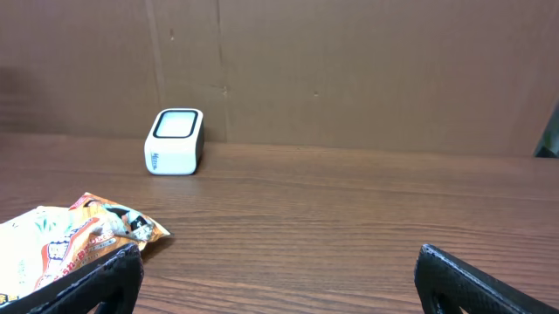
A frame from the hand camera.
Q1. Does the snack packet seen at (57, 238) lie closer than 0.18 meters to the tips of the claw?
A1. No

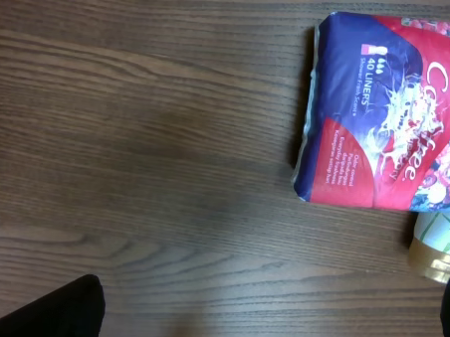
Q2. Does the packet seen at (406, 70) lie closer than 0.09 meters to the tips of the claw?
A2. No

